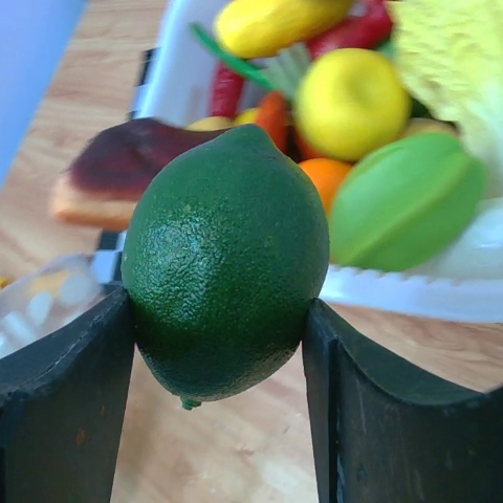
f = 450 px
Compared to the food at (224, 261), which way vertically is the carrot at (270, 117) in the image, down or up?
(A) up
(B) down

(A) up

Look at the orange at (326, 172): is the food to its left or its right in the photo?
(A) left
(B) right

(A) left

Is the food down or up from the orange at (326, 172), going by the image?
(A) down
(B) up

(A) down

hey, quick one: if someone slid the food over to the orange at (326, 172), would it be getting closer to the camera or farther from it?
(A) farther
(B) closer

(A) farther

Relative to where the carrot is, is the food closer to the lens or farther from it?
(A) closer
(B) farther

(A) closer

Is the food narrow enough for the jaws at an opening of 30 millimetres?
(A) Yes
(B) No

(B) No

